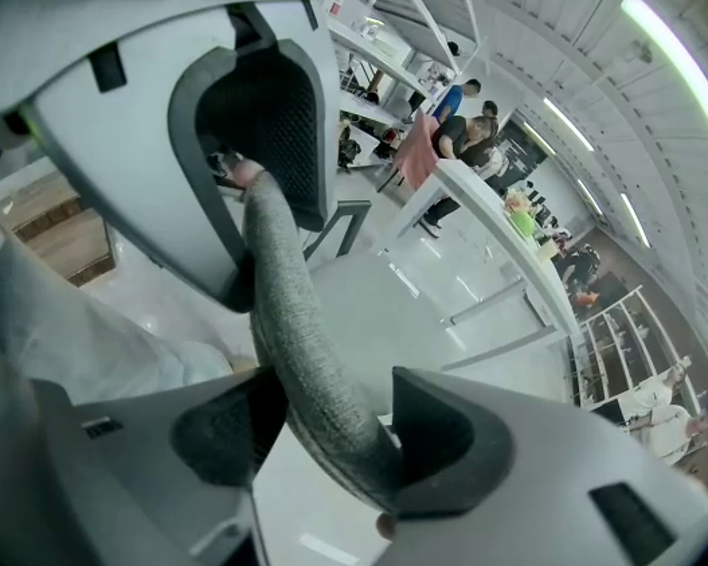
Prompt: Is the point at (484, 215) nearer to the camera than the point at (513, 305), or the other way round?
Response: the point at (484, 215)

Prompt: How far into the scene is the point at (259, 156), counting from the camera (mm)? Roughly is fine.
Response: 89 millimeters

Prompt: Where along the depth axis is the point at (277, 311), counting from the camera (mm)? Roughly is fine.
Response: 71 millimeters

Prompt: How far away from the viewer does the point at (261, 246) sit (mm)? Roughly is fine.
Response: 77 millimeters

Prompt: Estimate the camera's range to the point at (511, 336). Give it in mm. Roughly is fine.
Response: 1867 millimeters

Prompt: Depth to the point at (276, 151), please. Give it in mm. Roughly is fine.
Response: 85 millimeters

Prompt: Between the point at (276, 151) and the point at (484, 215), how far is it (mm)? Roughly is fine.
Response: 698 millimeters

